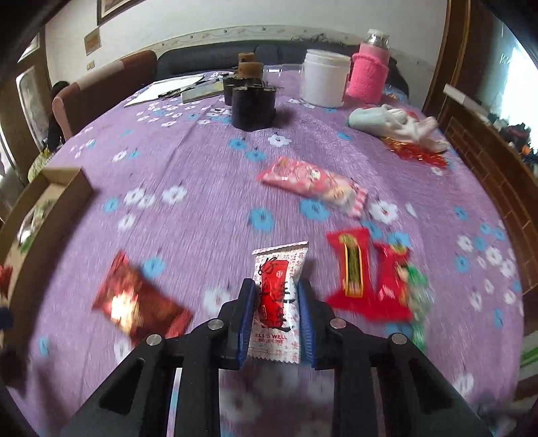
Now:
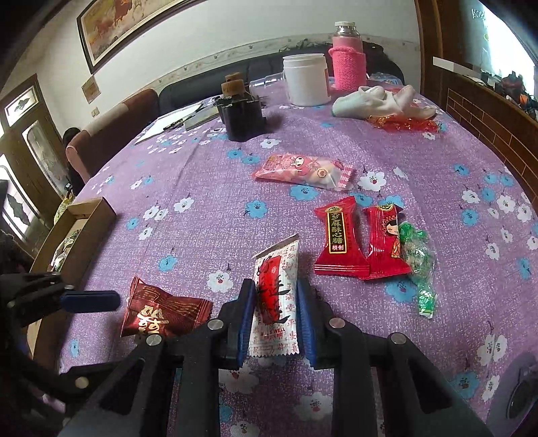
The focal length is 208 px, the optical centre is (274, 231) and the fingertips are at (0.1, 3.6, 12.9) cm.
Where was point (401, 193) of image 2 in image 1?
[409, 232]
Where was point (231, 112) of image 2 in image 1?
[242, 96]
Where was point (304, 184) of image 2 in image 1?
[316, 200]
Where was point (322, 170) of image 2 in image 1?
[339, 191]
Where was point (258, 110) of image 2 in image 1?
[272, 101]
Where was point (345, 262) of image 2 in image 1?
[358, 302]
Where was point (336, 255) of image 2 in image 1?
[351, 294]
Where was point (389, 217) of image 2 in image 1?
[401, 261]
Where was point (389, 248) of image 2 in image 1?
[397, 292]
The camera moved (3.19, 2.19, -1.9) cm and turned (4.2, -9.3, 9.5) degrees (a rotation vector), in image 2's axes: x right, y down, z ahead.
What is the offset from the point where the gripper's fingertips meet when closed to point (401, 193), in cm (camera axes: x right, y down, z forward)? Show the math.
In image 1: (409, 232)
Lens distortion: too large to triangulate
Depth ≈ 15.0 cm
Right of the camera ≈ 10.8 cm
Down from the camera ≈ -3.2 cm
From the fingertips = (right, down, depth) − fingertips = (10.8, -3.2, 15.0) − (0.1, 3.6, 12.9) = (10.7, -6.8, 2.1) cm
Between the fingers? no
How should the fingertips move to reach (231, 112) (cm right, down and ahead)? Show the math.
In image 1: (242, 96)
Lens distortion: large, but it mostly cancels out here
With the camera's turn undone = (242, 96) rotated by (-4.2, 9.3, -9.5) degrees = (257, 123)
Disparity in x = 257 − 231 = 26 px
Pixels from centre = 257 − 274 = -17 px
Depth = (focal length × move right − pixels from centre × move ahead) ÷ disparity = (208 × 3.19 − (-17) × (-1.9)) ÷ 26 = (663.52 − 32.3) ÷ 26 = 631.22 ÷ 26 = 24.3 cm
Right of the camera ≈ -5.8 cm
Down from the camera ≈ -16.2 cm
From the fingertips = (right, down, depth) − fingertips = (-5.8, -16.2, 24.3) − (0.1, 3.6, 12.9) = (-5.9, -19.8, 11.4) cm
Between the fingers? no
